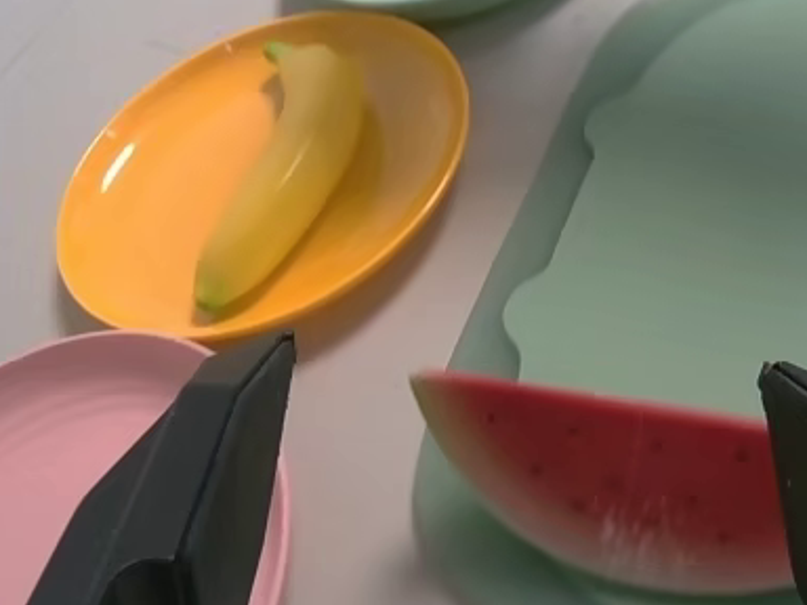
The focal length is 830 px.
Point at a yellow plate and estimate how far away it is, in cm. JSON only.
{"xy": [150, 190], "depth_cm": 40.7}
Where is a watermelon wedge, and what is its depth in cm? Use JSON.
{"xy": [654, 496], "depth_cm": 20.8}
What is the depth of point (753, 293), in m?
0.286
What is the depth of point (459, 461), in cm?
22.3
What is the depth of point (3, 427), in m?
0.332
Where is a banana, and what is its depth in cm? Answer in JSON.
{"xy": [276, 202], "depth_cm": 34.6}
